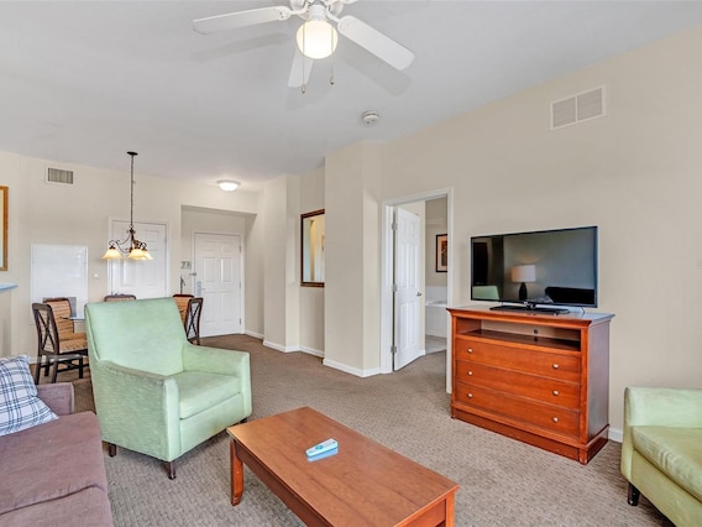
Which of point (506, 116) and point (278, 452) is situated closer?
point (278, 452)

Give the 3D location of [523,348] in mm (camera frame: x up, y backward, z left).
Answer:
(-594, -2595, -1210)

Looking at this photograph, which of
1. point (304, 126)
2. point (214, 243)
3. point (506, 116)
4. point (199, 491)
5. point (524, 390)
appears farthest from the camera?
point (214, 243)

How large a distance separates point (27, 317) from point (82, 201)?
5.55ft

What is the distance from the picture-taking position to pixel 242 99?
10.6 feet

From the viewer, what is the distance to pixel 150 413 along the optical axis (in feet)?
7.00

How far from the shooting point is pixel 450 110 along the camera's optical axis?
3.48m

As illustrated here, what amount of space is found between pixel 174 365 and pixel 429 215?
561 cm

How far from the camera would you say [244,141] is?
4.26 metres

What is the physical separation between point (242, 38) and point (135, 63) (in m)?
0.89

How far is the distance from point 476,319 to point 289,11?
2.57m

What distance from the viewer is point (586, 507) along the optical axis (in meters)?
1.90

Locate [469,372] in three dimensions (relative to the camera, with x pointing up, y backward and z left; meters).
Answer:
(-0.86, -2.92, -0.93)

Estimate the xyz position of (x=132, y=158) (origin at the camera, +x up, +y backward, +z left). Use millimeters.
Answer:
(1386, -4827, 2895)

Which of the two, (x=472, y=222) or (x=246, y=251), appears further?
(x=246, y=251)

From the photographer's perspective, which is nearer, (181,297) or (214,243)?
(181,297)

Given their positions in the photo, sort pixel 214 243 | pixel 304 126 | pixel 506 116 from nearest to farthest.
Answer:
1. pixel 506 116
2. pixel 304 126
3. pixel 214 243

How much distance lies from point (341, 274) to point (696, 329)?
127 inches

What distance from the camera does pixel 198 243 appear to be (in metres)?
6.77

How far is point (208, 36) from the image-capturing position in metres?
2.37

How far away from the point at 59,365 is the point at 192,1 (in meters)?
4.69

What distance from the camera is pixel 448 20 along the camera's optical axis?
2.23 m

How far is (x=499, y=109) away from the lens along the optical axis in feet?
10.7
